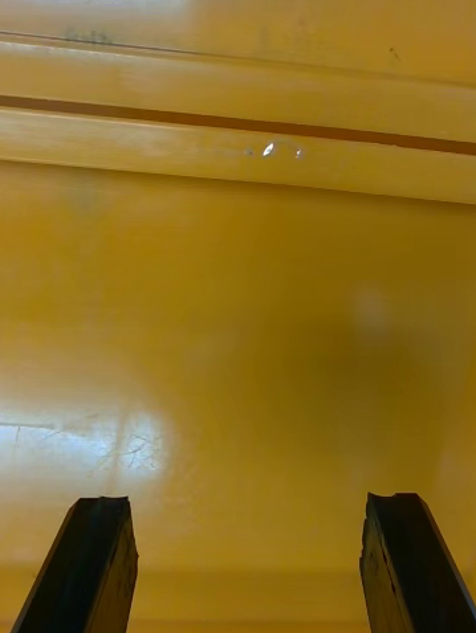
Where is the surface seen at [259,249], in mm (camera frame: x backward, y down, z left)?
(-231, -30, -9)

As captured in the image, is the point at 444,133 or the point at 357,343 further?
the point at 357,343

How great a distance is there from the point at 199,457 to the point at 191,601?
0.336ft

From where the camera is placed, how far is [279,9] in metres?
0.190

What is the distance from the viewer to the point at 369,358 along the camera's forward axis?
0.257 m

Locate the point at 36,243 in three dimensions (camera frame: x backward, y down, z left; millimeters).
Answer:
(-224, -32, 87)

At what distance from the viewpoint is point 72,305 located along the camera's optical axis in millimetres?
237

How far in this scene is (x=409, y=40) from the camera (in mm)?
196

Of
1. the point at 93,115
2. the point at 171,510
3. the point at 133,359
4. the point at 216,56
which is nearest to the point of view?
the point at 93,115

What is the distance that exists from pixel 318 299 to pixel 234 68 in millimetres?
108

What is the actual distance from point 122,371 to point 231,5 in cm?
16.6

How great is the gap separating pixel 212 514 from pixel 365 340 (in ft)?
0.416

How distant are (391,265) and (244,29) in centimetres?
12.0

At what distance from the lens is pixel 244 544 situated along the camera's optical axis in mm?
302

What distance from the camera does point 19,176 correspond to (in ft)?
0.695

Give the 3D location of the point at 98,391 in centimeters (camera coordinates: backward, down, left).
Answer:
(-25.7, 3.6, 6.7)

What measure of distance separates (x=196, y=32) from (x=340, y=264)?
115 millimetres

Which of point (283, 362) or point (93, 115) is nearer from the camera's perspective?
point (93, 115)

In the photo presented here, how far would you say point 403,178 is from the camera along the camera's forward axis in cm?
15.6

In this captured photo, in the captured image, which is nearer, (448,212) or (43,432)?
(448,212)

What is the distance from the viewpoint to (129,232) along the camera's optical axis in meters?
0.224

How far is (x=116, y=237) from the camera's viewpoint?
225 mm

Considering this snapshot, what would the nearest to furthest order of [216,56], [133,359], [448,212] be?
[216,56]
[448,212]
[133,359]
